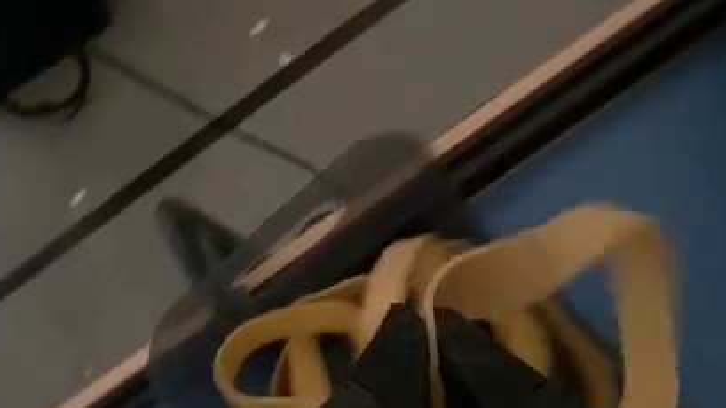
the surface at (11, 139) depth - 1.948m.
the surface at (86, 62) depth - 1.947m.
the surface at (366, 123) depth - 1.443m.
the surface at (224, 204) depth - 1.501m.
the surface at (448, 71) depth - 1.419m.
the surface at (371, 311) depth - 0.213m.
